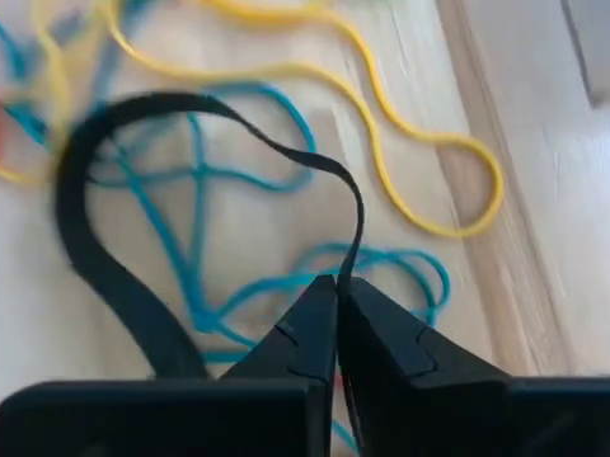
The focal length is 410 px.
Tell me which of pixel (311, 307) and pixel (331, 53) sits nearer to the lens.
Pixel (311, 307).
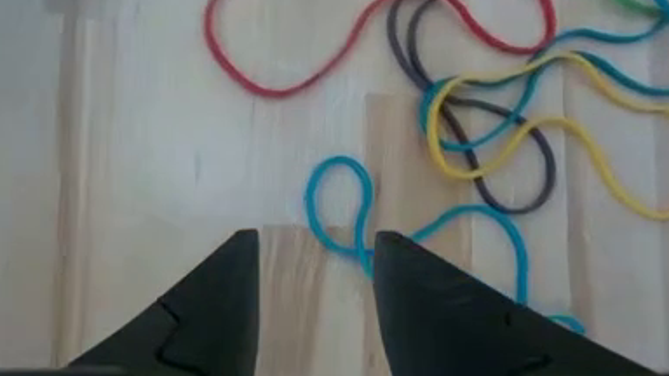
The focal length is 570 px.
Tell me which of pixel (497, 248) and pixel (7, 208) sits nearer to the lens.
Pixel (7, 208).
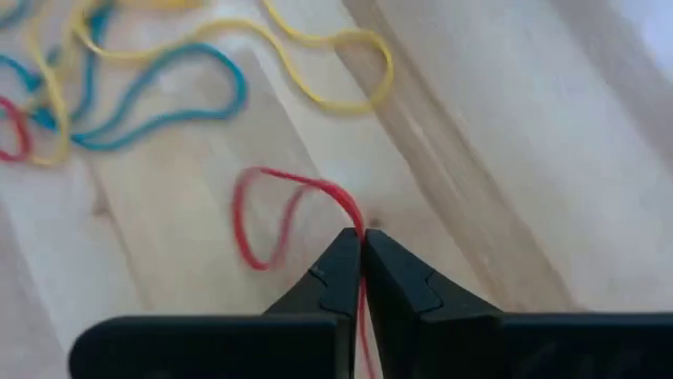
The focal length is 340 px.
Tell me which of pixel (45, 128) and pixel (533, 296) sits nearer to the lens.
Pixel (533, 296).
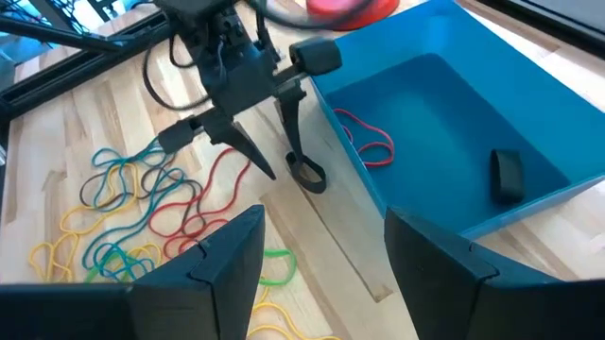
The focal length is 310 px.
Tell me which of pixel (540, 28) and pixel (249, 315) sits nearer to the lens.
Pixel (249, 315).
